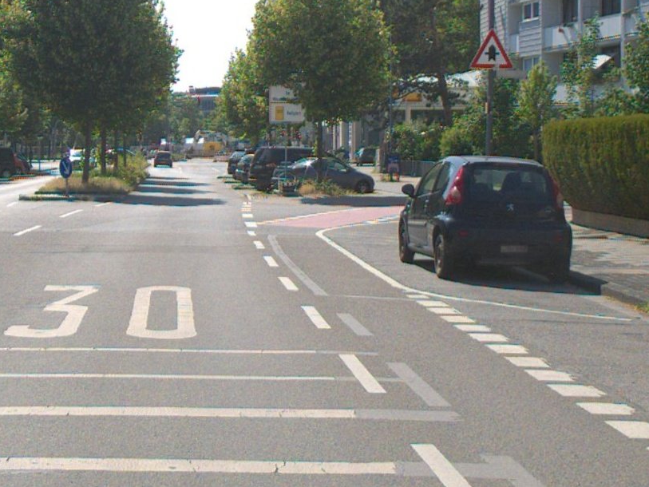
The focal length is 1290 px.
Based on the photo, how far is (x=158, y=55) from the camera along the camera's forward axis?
4305 cm

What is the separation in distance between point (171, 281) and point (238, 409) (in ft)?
24.2

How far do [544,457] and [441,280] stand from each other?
8.95m

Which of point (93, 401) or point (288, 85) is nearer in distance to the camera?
point (93, 401)

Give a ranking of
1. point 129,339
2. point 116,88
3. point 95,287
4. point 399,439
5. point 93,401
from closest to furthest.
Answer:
1. point 399,439
2. point 93,401
3. point 129,339
4. point 95,287
5. point 116,88

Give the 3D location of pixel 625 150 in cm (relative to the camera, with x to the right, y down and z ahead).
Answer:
(492, -148, 2188)

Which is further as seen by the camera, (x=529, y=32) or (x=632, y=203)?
(x=529, y=32)

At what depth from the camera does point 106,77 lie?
4138 centimetres

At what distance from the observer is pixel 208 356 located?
9666 millimetres

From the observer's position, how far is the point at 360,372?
914 centimetres

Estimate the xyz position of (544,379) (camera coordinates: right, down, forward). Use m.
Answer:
(1.47, 0.87, 9.04)

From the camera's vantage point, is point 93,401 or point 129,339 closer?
point 93,401

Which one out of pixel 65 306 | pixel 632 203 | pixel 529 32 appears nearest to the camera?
pixel 65 306

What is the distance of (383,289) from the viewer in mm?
14605

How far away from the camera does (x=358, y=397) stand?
26.9ft

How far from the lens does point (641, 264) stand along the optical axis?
1758 centimetres

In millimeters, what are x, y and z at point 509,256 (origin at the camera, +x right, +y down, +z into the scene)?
(2203, 137, 15934)

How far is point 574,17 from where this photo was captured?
6212 centimetres

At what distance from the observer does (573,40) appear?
62.4 m

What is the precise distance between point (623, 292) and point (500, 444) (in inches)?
311

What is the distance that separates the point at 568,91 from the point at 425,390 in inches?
1802

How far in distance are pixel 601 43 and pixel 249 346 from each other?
5271cm

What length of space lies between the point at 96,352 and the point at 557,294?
651 centimetres
